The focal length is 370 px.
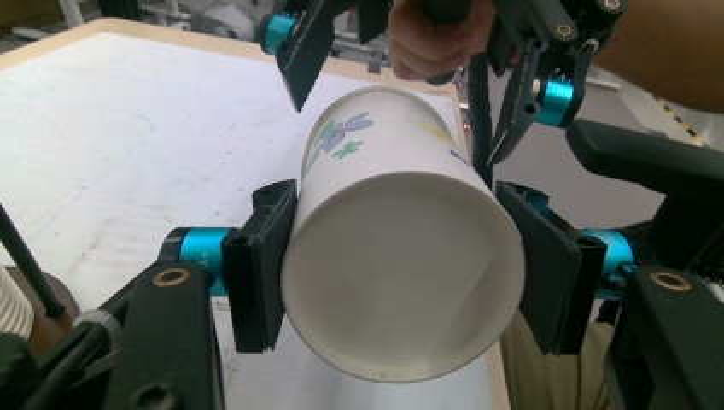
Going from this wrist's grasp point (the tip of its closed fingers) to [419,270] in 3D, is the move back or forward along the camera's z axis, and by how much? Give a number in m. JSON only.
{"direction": "back", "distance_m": 0.030}

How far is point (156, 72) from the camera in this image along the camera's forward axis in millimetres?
443

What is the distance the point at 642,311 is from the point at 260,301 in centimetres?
7.0

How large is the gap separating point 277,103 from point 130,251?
24.3 centimetres

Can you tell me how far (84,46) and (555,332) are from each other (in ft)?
1.975

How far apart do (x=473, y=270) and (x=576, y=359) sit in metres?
0.312

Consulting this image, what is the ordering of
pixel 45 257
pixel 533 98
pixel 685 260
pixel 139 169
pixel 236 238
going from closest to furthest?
pixel 236 238 < pixel 533 98 < pixel 45 257 < pixel 139 169 < pixel 685 260

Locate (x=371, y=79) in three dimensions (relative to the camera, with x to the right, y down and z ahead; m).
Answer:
(0.013, -0.181, 0.536)

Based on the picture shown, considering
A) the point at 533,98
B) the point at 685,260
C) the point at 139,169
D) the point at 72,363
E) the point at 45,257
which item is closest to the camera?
the point at 72,363

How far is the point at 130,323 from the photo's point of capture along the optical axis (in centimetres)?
5.6

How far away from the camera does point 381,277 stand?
8.2cm

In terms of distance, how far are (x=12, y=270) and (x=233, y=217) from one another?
0.416 ft

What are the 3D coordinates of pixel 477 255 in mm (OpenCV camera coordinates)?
(25, 11, 81)

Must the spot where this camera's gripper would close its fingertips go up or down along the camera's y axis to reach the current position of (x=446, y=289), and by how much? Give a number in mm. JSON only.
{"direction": "down", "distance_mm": 17}

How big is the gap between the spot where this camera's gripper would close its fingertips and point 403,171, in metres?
0.038

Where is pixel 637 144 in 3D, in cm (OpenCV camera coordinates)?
(26.0, -5.7, 34.7)

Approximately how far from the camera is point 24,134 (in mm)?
320

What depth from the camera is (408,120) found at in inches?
4.15

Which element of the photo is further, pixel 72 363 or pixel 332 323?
pixel 332 323

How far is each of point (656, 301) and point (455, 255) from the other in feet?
0.116

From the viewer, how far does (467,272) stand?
0.270 feet

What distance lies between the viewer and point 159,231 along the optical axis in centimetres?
26.0

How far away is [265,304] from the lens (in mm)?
78

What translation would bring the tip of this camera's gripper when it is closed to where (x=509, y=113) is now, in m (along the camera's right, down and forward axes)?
(0.041, -0.033, 0.016)

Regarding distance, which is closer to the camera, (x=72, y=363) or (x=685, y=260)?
(x=72, y=363)

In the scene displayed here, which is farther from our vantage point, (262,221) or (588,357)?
(588,357)

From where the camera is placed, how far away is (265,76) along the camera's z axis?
47.9 cm
